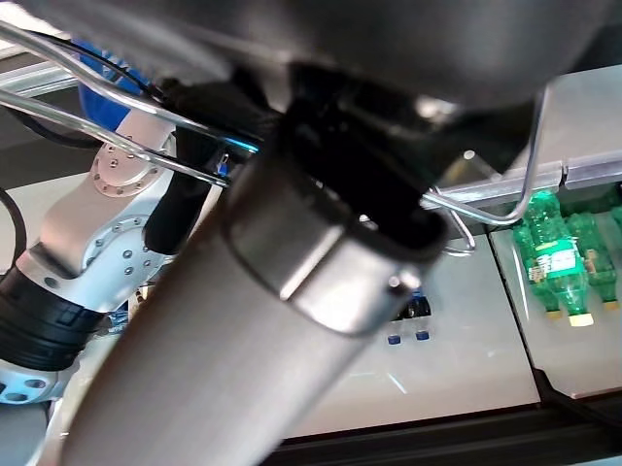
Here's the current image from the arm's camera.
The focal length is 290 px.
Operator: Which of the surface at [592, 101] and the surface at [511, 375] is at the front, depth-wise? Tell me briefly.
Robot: Going with the surface at [511, 375].
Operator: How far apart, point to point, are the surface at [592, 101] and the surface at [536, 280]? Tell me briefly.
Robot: That's roughly 0.543 m.
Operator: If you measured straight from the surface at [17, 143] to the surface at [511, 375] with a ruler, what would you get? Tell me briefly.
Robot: I'd say 1.361 m.
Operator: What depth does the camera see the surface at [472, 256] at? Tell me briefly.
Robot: That's 0.740 m.
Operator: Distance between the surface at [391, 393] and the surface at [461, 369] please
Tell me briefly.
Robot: Roughly 0.172 m in a straight line.
